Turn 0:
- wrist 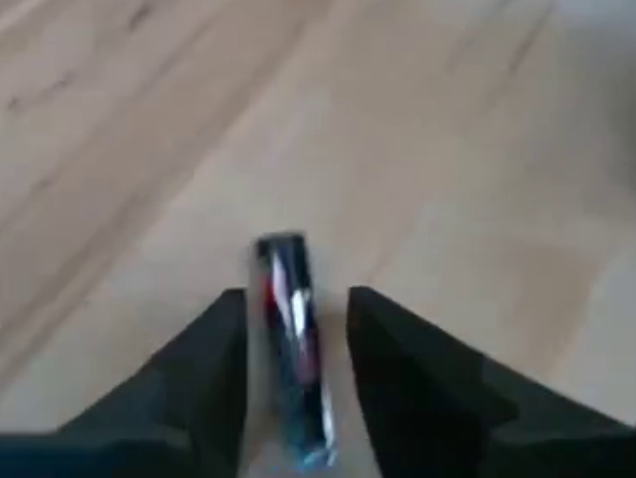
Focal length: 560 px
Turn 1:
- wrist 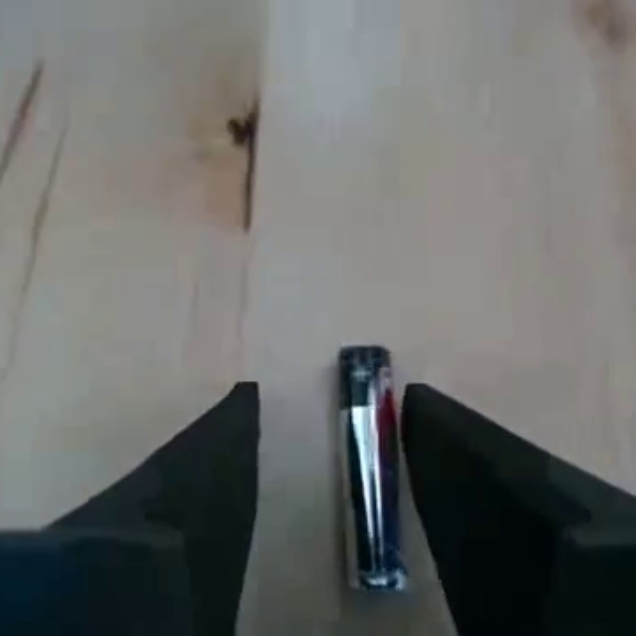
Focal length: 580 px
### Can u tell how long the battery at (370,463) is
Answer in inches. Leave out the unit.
1.5

